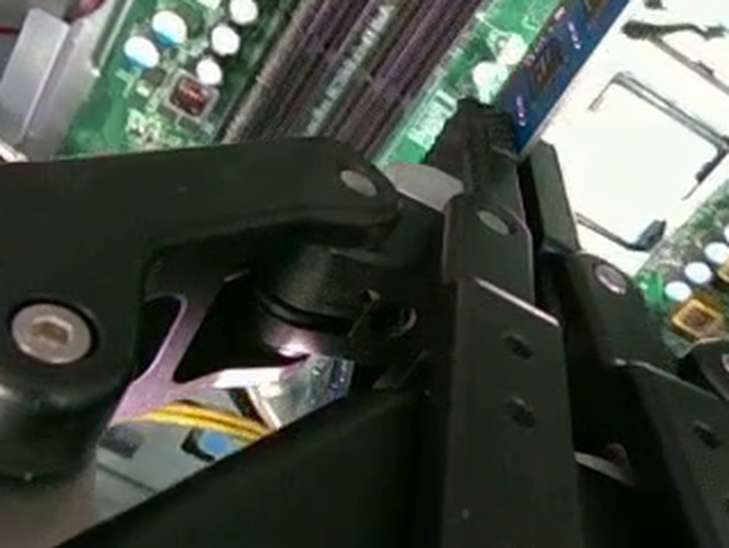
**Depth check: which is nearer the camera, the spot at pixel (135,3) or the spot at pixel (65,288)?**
spot at pixel (65,288)

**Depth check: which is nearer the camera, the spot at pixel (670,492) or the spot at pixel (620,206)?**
spot at pixel (670,492)

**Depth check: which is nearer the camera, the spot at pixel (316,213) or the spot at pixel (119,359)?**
spot at pixel (119,359)

